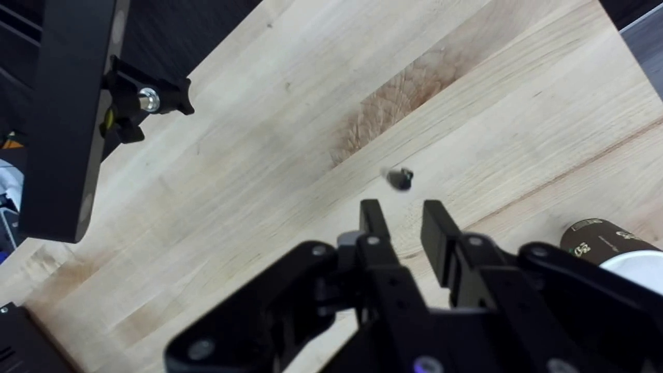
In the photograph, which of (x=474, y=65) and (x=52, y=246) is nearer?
(x=474, y=65)

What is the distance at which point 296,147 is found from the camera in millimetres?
454

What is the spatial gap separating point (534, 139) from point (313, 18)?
263 millimetres

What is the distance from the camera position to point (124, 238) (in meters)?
0.56

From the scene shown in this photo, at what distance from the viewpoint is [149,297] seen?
1.912 ft

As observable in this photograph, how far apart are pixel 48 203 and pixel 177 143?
0.881 ft

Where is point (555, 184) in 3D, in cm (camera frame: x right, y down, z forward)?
(23.1, -0.3, 39.8)

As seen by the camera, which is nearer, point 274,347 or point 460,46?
point 274,347

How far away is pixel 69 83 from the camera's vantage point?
215 mm

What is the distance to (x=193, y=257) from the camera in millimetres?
539

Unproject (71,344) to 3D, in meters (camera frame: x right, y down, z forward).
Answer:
(-0.453, 0.270, 0.656)

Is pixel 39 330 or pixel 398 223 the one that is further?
pixel 39 330

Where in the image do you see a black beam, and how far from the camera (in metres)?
(68,119), 0.221 metres

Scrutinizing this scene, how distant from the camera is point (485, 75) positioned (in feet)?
1.26

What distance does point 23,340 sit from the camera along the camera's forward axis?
628mm

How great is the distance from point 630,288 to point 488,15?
337 mm

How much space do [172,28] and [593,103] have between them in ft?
4.78

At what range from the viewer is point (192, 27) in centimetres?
141.1
